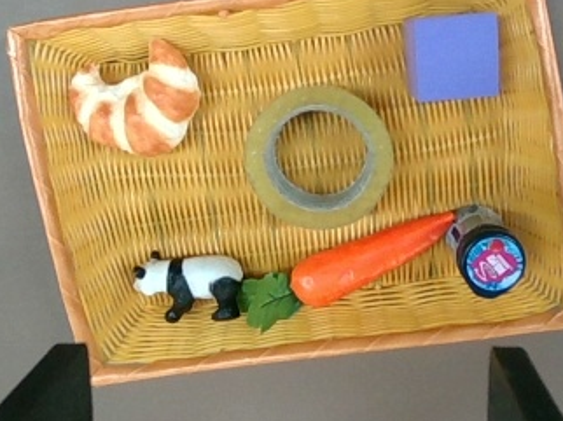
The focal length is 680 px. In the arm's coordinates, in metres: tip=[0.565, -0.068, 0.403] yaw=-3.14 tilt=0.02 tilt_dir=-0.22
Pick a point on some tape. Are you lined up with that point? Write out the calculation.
Tape: pixel (298, 207)
Going straight down, the gripper lands at: (328, 165)
Gap right in the picture ≈ -0.023 m
Gap up in the picture ≈ -0.026 m
Picture right, in the arm's axes = (cos(yaw), sin(yaw)) = (cos(-3.14), sin(-3.14)) = (-1.000, -0.002)
Picture up, in the arm's axes = (-sin(yaw), cos(yaw)) = (0.002, -1.000)
Move = gap right · picture right + gap up · picture up = -0.023 · (-1.000, -0.002) + (-0.026) · (0.002, -1.000) = (0.023, 0.026) m
New position = tip + move = (0.565, -0.068) + (0.023, 0.026) = (0.588, -0.042) m
Distance to move = √(0.023² + 0.026²) = 0.035 m
Lined up (within 0.02 m)? 0.035 ≥ 0.02, so no
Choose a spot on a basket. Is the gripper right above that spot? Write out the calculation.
Basket: pixel (114, 207)
Going straight down, the gripper lands at: (328, 165)
Gap right in the picture ≈ -0.180 m
Gap up in the picture ≈ -0.033 m
Picture right, in the arm's axes = (cos(yaw), sin(yaw)) = (cos(-3.14), sin(-3.14)) = (-1.000, -0.002)
Picture up, in the arm's axes = (-sin(yaw), cos(yaw)) = (0.002, -1.000)
Move = gap right · picture right + gap up · picture up = -0.180 · (-1.000, -0.002) + (-0.033) · (0.002, -1.000) = (0.180, 0.033) m
New position = tip + move = (0.565, -0.068) + (0.180, 0.033) = (0.745, -0.035) m
Distance to move = √(0.180² + 0.033²) = 0.183 m
Lined up (within 0.02 m)? 0.183 ≥ 0.02, so no
